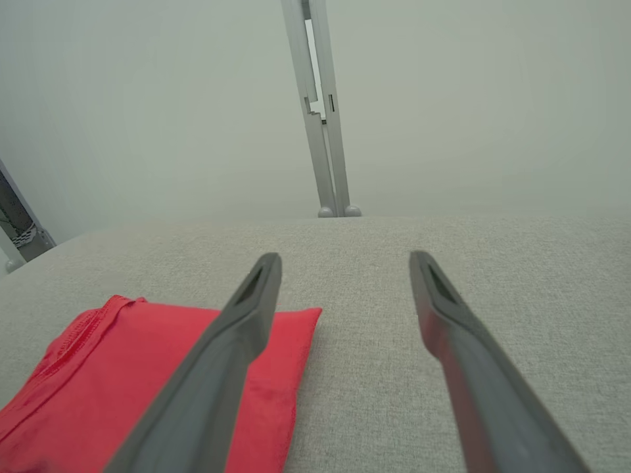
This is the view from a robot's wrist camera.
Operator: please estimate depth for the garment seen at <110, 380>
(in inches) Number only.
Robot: 9.1
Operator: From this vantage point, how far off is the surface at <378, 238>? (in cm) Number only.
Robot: 40.7
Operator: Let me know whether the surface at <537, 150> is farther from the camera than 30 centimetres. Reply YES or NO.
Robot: YES.
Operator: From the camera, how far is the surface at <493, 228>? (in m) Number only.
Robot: 0.388
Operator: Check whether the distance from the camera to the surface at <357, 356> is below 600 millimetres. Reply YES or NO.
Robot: YES.
